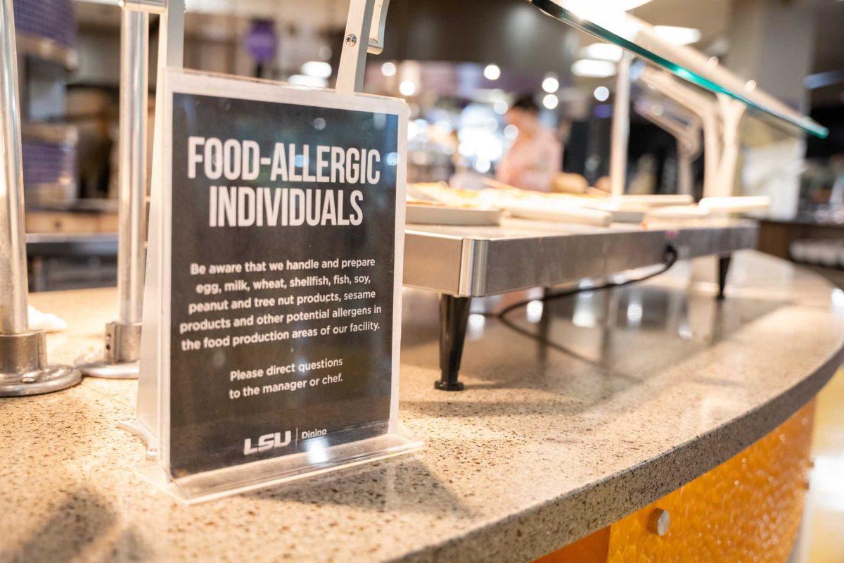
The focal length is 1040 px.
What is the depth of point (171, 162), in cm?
70.3
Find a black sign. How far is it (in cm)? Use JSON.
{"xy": [280, 279], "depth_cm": 75.3}
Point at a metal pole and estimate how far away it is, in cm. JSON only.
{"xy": [132, 166], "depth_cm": 94.8}
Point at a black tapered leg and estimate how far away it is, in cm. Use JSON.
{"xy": [451, 339], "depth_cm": 97.1}
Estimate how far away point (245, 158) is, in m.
0.730
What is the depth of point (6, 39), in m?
0.843
